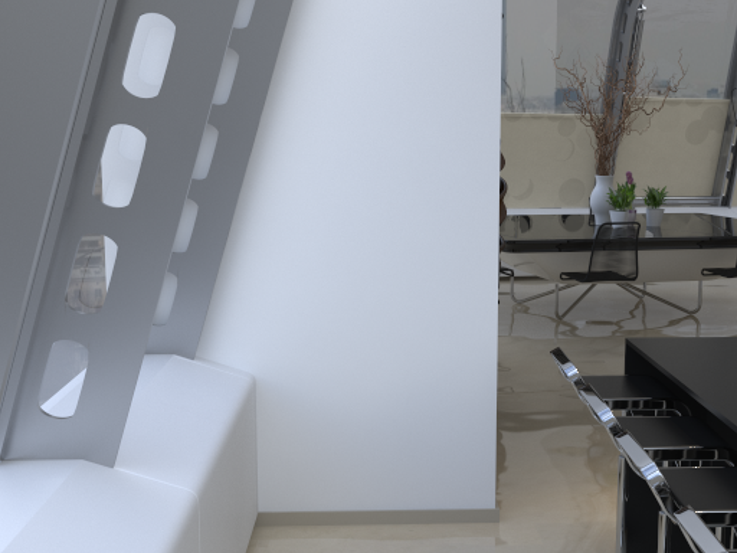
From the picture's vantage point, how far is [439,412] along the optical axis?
522cm

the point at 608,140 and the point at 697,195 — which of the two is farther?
the point at 697,195

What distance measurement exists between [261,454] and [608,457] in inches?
76.0

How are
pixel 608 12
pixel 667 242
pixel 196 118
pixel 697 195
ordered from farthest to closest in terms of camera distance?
pixel 697 195 → pixel 608 12 → pixel 667 242 → pixel 196 118

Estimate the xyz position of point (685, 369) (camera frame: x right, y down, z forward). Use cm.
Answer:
(104, 30, 411)

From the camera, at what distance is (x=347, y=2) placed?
5.03m

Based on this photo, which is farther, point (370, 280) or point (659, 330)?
point (659, 330)

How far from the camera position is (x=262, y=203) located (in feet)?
16.8

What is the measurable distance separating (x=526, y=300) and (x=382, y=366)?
21.5 feet

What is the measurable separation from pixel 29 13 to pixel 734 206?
1312 cm

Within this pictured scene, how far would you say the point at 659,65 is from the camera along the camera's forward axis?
13512mm

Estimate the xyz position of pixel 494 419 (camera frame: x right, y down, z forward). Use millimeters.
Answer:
(518, 590, 5222)

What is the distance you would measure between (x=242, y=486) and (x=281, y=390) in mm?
616

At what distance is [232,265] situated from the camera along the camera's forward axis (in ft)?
16.9

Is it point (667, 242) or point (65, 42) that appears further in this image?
point (667, 242)

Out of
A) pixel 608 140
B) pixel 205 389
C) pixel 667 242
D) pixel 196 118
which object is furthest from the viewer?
pixel 608 140

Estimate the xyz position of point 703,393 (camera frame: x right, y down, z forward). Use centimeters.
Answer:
(100, 35, 373)

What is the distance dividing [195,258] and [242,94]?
2.16ft

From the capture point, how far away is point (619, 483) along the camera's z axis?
4.43m

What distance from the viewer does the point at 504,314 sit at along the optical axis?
10987 millimetres

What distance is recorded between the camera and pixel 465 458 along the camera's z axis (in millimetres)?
5243

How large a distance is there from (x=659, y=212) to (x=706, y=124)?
3.27m

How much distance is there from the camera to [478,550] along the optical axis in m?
4.91
